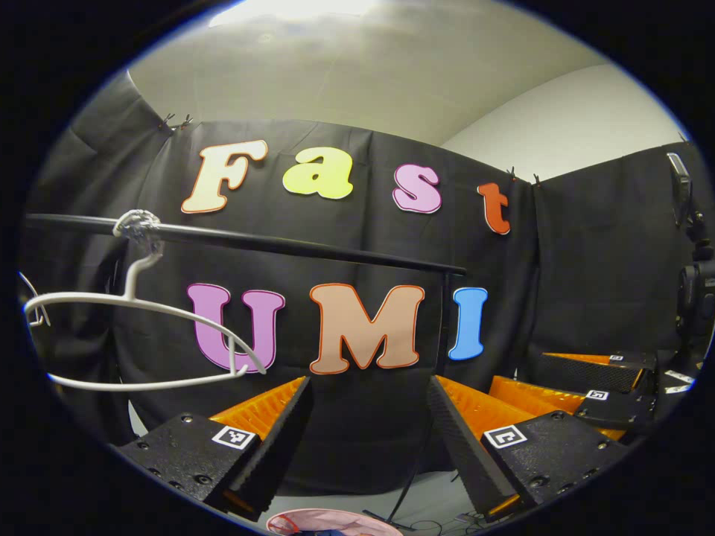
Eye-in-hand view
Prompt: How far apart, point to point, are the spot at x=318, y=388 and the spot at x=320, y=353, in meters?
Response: Straight line: 0.123 meters.

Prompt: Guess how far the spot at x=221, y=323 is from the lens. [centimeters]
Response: The depth is 54.6 centimeters.

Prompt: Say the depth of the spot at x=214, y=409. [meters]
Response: I'd estimate 0.486 meters.

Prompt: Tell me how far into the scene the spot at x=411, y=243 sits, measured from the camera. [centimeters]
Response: Looks like 71.1 centimeters.

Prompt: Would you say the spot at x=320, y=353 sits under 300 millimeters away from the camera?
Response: nope

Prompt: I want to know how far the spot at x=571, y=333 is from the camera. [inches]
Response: 24.7 inches from the camera.

